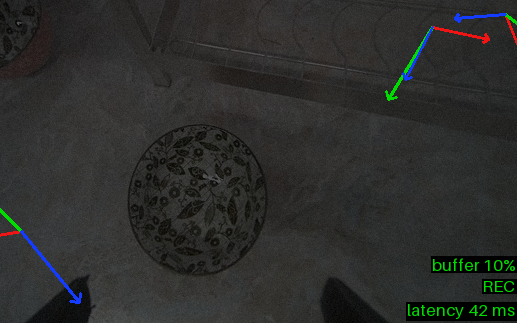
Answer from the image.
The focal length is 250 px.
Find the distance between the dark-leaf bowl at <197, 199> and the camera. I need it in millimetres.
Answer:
roughly 253 mm
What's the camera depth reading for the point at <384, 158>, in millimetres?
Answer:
roughly 284 mm
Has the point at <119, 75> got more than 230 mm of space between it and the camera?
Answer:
yep
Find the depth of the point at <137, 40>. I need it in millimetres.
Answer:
roughly 212 mm
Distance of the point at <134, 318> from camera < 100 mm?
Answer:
nope
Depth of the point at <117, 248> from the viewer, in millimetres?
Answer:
roughly 240 mm
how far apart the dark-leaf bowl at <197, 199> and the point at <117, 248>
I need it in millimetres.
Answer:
roughly 98 mm
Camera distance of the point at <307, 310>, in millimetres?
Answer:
roughly 244 mm
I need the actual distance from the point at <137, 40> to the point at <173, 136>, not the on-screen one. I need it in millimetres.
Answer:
roughly 92 mm
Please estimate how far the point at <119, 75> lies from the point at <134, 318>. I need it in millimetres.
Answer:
roughly 260 mm
